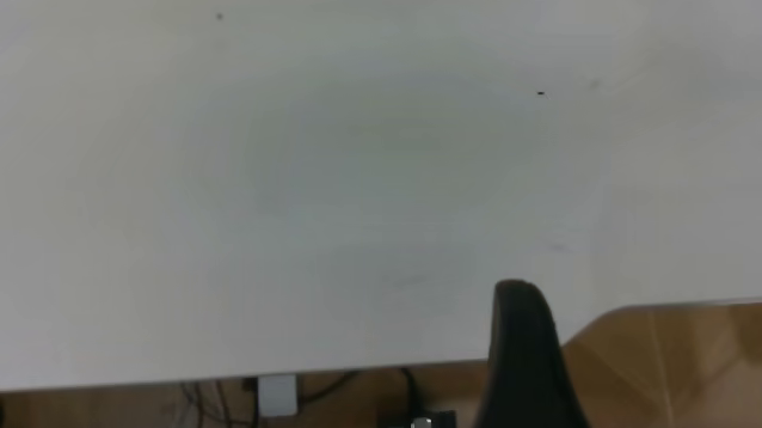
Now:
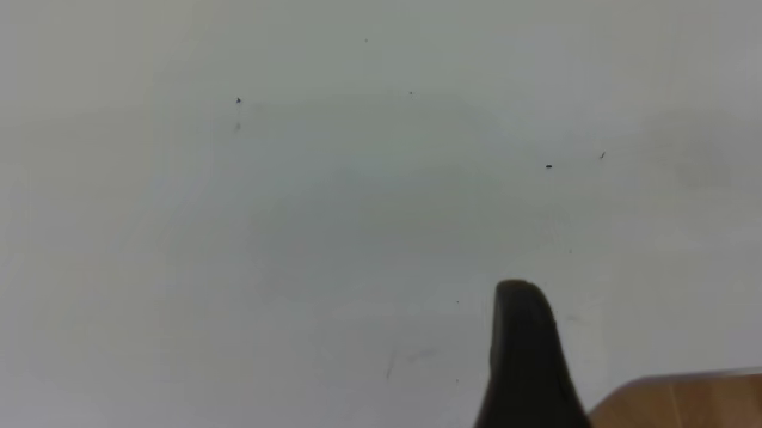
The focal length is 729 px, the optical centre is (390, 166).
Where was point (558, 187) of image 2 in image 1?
[547, 114]
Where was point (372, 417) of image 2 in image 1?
[354, 340]
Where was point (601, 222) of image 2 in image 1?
[588, 151]
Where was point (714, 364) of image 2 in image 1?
[691, 293]
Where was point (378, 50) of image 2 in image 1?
out of view
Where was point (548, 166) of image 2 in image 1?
[539, 92]
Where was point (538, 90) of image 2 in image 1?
[531, 10]
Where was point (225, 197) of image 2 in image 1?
[206, 118]
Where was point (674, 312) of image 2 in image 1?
[655, 242]
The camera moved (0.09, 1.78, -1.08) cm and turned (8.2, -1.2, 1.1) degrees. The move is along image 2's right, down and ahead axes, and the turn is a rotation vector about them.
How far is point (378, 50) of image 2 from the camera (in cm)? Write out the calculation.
Match in image 1: out of view, so can't triangulate
Depth ≈ 51.1 cm
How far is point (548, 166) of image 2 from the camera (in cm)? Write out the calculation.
Match in image 1: (539, 92)
Lens distortion: small
Without the rotation = (539, 92) rotated by (-8.2, 1.2, -1.1) degrees = (554, 194)
Disparity in y = 194 − 166 = 28 px
Pixels from centre = 194 − 166 = 28 px
Depth = (focal length × move down − pixels from centre × move ahead) ÷ disparity = (729 × 1.78 − 28 × (-1.08)) ÷ 28 = (1297.62 − (-30.24)) ÷ 28 = 1327.86 ÷ 28 = 47.4 cm
